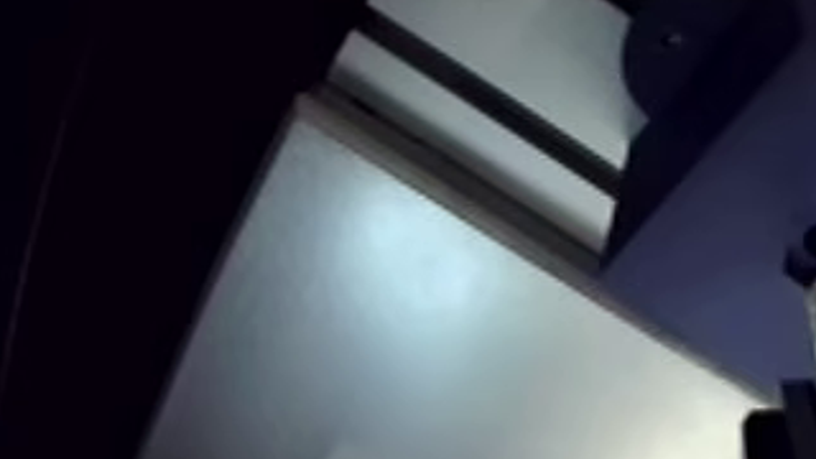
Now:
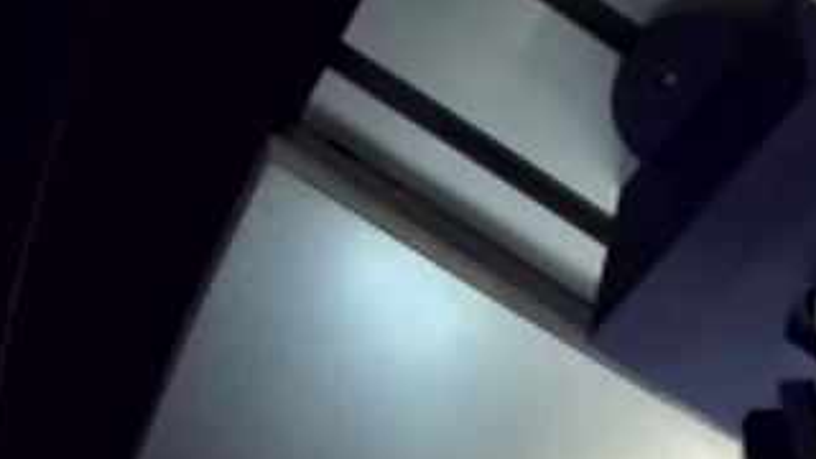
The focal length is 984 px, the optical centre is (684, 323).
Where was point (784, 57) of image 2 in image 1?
[782, 14]
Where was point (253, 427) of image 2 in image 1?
[274, 378]
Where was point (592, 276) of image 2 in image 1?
[601, 227]
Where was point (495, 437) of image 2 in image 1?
[508, 385]
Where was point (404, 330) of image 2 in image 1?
[422, 280]
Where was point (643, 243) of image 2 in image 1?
[644, 195]
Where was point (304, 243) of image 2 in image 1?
[329, 196]
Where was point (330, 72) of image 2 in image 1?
[355, 34]
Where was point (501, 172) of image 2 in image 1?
[516, 128]
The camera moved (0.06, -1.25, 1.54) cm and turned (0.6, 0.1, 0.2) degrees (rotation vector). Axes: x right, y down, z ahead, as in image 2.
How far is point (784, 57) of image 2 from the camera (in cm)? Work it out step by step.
Match in image 1: (782, 14)
Lens distortion: too large to triangulate
Estimated depth ~ 20.0 cm
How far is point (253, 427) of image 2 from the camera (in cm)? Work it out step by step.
Match in image 1: (274, 378)
Lens distortion: too large to triangulate
Estimated depth ~ 31.1 cm
